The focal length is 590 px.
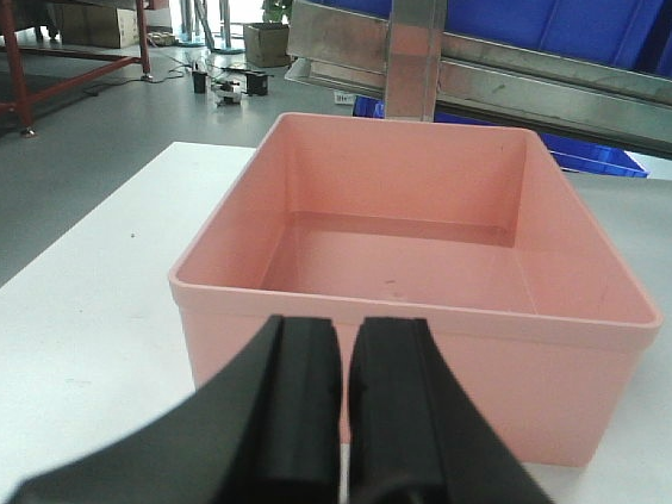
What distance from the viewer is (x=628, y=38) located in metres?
0.747

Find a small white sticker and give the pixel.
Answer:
(343, 99)

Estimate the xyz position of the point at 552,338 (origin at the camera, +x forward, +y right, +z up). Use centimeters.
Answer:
(28.8, 10.5, -4.2)

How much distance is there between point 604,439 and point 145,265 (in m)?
0.349

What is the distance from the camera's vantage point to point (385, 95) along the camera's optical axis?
0.736 meters

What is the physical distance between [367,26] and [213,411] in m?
0.676

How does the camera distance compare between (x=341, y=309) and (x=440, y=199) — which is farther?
(x=440, y=199)

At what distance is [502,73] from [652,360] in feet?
1.417

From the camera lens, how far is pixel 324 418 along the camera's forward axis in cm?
8.5

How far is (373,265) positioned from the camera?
1.623ft

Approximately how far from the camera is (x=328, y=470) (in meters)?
0.076

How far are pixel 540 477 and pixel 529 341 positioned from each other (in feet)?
0.251

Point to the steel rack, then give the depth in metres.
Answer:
(327,29), 0.720 metres

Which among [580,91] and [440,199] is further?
[580,91]

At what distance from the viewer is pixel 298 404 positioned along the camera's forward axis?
0.284 ft

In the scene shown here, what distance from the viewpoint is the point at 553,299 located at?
41.6cm

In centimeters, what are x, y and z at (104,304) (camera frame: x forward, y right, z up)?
(42.9, -16.7, -3.8)

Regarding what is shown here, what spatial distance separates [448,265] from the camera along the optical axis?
1.628ft

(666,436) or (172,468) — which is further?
(666,436)
